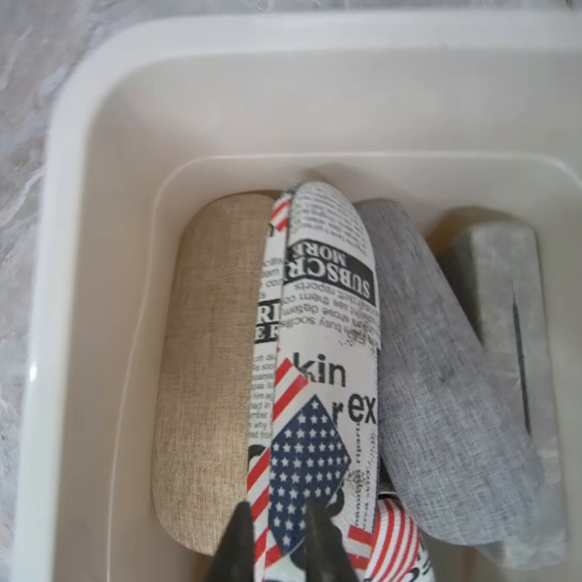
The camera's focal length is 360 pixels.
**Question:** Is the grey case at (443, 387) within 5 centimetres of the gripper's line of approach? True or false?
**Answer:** false

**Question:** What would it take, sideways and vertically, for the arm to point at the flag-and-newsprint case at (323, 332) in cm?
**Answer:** right: 1.6; up: 2.5

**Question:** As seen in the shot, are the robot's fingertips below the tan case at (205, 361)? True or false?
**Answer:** true

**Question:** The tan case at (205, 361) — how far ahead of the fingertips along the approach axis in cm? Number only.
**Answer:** 7.6

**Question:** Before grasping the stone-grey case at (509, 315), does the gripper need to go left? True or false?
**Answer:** false

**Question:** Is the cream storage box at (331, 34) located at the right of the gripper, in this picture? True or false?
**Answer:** true

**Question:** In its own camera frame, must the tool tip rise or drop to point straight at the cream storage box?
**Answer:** up

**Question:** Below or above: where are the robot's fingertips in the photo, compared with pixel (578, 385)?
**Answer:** below

